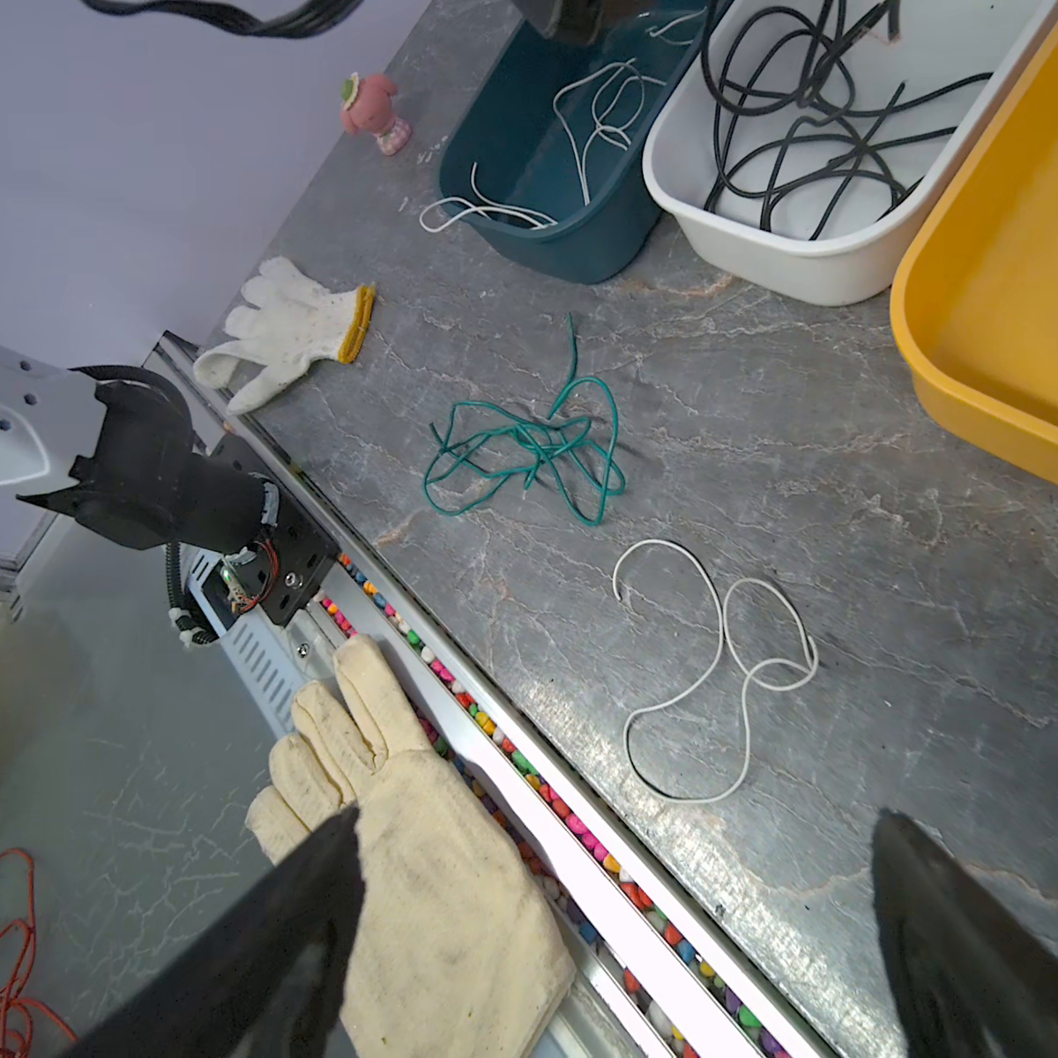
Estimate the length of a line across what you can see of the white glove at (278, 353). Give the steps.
Physical size ≈ 13.0 cm
Edge pixels: (242, 413), (321, 286)
Size in the image = sqrt((321 - 242)^2 + (413 - 286)^2) = 150 px
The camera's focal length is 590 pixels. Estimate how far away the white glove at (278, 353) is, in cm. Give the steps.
Distance from the camera = focal length * physical size / size in the image = 590 * 13.0 / 150 = 51.1 cm
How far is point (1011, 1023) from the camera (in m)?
0.06
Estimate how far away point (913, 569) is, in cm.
28.1
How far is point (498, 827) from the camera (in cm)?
31.8
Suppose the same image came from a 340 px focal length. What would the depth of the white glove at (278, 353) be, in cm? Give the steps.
Distance from the camera = focal length * physical size / size in the image = 340 * 13.0 / 150 = 29.5 cm
